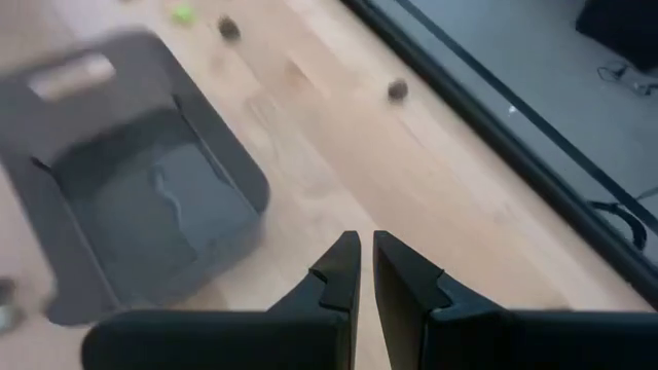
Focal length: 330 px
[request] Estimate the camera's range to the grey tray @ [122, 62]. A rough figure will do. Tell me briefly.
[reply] Measured from the camera, the grey tray @ [122, 62] is 28 cm away.
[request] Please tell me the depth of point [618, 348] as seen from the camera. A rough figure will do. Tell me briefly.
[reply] The distance between the lens and point [618, 348] is 4 cm.
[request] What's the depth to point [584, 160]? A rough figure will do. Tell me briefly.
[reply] The estimated depth of point [584, 160] from the camera is 150 cm.
